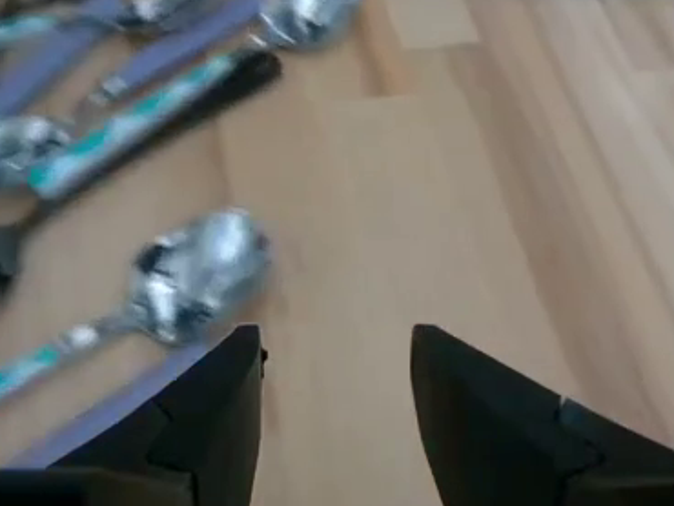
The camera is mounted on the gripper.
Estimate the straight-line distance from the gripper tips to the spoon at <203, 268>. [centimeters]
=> 11.0
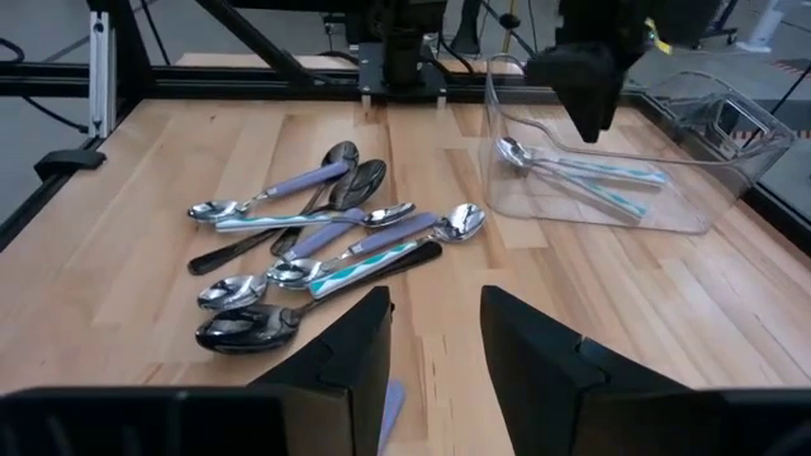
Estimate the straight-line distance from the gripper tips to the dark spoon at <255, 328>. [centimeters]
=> 20.5
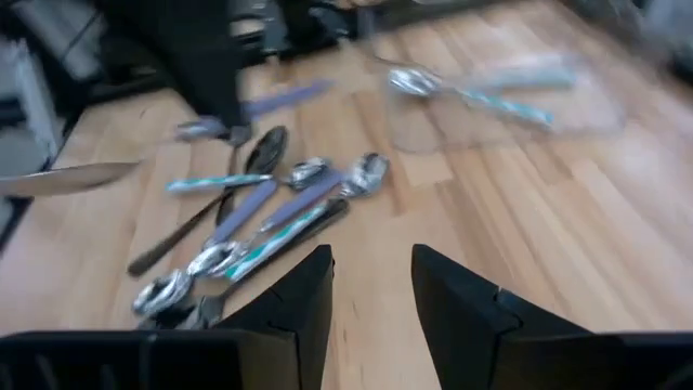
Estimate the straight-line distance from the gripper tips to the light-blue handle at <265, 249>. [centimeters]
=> 20.7
